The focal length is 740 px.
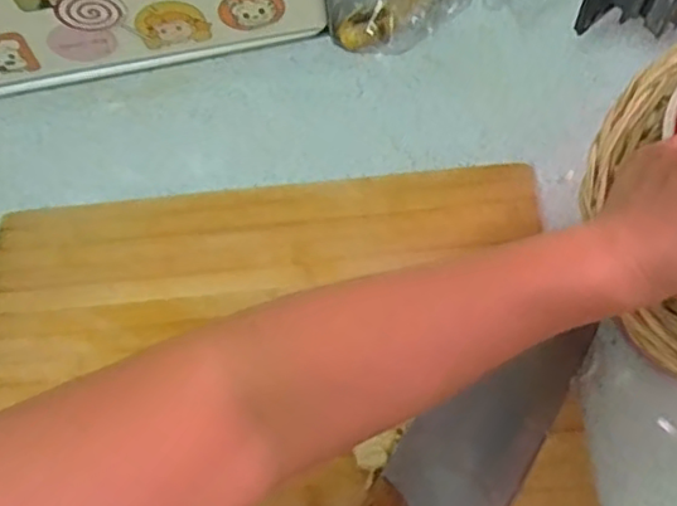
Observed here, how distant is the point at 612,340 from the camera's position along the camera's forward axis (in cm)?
59.0

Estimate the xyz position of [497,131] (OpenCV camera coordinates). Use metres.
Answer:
(0.144, -0.111, 0.659)

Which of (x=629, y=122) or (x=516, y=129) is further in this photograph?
(x=516, y=129)

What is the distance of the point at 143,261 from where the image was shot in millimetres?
624

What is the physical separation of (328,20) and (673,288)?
0.43 m

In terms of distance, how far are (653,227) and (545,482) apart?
25.8 centimetres

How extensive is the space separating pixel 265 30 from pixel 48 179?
0.24 m

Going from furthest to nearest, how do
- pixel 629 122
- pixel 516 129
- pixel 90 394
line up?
pixel 516 129 → pixel 629 122 → pixel 90 394

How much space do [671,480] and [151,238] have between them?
1.459ft

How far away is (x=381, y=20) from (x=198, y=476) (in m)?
0.50

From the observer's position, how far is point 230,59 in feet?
2.31

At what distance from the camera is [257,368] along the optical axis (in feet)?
0.98

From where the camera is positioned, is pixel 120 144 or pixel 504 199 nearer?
pixel 504 199

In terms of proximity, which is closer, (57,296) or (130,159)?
(57,296)

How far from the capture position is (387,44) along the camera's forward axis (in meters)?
0.69

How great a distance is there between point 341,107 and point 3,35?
11.40 inches

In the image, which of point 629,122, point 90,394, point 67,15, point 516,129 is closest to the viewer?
point 90,394

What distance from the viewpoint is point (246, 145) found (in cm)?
68.4

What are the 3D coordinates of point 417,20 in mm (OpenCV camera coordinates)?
(74, -218, 672)

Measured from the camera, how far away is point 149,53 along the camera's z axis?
0.67 metres

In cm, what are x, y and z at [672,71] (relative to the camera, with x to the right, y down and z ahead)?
(23.6, -12.8, 50.0)

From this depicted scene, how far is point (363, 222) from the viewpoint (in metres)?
0.62

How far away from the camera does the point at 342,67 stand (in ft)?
2.29
